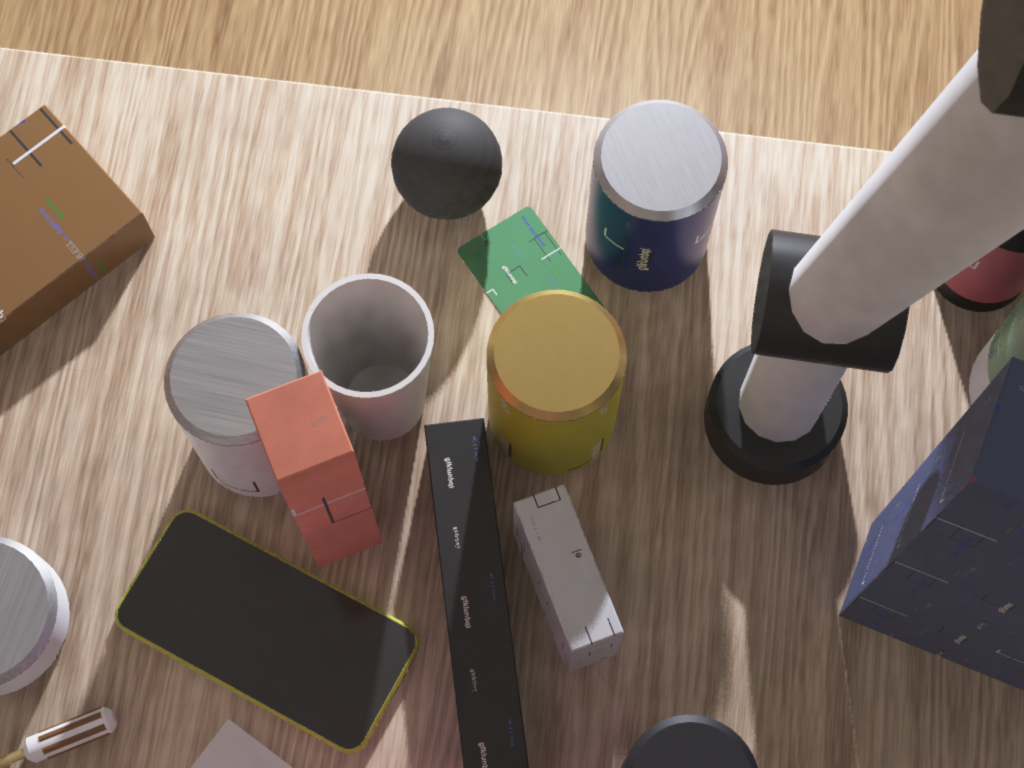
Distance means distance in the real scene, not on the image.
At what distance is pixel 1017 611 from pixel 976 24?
4.023ft

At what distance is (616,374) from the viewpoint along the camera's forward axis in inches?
33.75

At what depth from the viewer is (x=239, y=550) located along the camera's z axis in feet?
3.051

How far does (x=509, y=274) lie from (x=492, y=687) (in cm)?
25.8

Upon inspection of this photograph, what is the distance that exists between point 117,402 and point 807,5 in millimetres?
1156

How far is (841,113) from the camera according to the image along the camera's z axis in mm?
1826

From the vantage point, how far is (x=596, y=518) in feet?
3.099

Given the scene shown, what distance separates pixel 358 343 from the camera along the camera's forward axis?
36.96 inches

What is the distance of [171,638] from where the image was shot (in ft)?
2.998

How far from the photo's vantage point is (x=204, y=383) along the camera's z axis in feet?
2.805

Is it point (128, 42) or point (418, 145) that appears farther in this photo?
point (128, 42)

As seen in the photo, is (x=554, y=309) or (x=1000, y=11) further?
(x=554, y=309)

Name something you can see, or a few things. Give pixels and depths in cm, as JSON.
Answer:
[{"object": "can", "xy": [554, 381], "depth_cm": 85.5}, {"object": "ball", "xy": [446, 163], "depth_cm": 94.8}]

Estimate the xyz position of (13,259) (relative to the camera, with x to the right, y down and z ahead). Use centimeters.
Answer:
(-29.1, -7.3, 95.9)

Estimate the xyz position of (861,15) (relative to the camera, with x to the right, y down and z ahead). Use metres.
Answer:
(0.397, -0.419, 1.867)

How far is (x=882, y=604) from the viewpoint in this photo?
87.0 centimetres

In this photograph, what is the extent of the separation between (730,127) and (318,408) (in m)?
1.137
